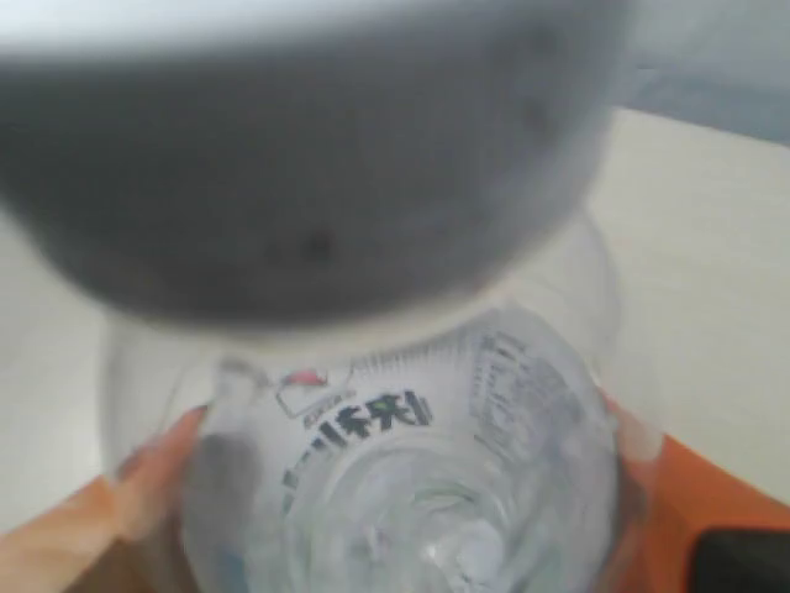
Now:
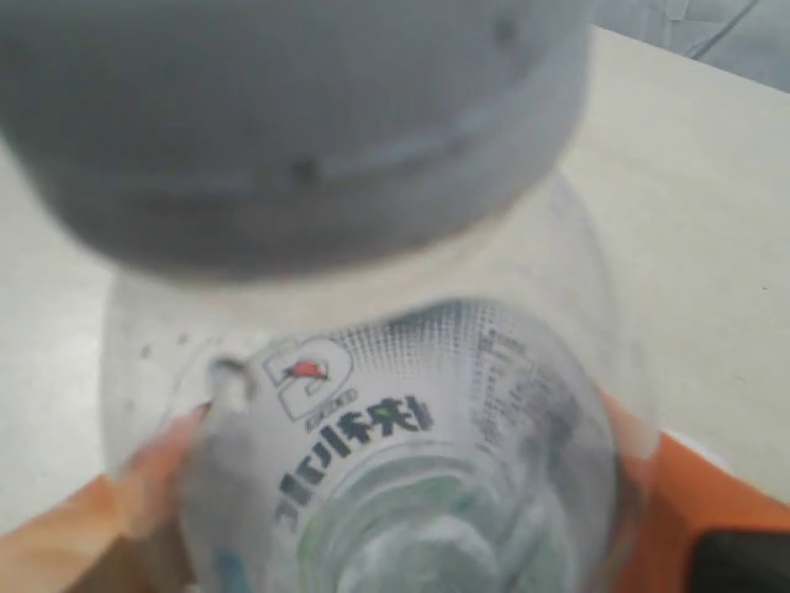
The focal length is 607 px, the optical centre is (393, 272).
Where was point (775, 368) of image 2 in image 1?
[751, 427]
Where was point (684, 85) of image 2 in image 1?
[636, 160]
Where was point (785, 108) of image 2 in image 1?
[724, 167]
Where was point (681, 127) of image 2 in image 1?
[641, 205]
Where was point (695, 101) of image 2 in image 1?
[648, 175]
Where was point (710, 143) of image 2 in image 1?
[667, 217]
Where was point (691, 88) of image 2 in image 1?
[642, 161]
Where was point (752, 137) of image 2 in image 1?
[701, 204]
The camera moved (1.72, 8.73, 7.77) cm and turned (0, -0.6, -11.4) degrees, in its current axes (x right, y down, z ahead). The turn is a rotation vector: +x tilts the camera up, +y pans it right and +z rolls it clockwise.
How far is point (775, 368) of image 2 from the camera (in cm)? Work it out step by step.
Same point in image 1: (751, 427)
Lens distortion: small
Without the rotation = (751, 427) rotated by (0, 0.6, 11.4) degrees = (722, 497)
Disparity in y = 497 − 368 = 129 px
Pixels from centre = 497 − 272 = 225 px
Depth = (focal length × move down − pixels from centre × move ahead) / disparity = (607 × 8.73 − 225 × 7.77) / 129 = (5299.11 − 1748.25) / 129 = 3550.86 / 129 = 27.5 cm
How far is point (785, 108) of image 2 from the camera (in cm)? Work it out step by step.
Same point in image 1: (724, 167)
Lens distortion: small
Without the rotation = (724, 167) rotated by (0, 0.6, 11.4) degrees = (747, 235)
Disparity in y = 235 − 108 = 127 px
Pixels from centre = 235 − 272 = -37 px
Depth = (focal length × move down − pixels from centre × move ahead) / disparity = (607 × 8.73 − (-37) × 7.77) / 127 = (5299.11 − (-287.49)) / 127 = 5586.6 / 127 = 44.0 cm
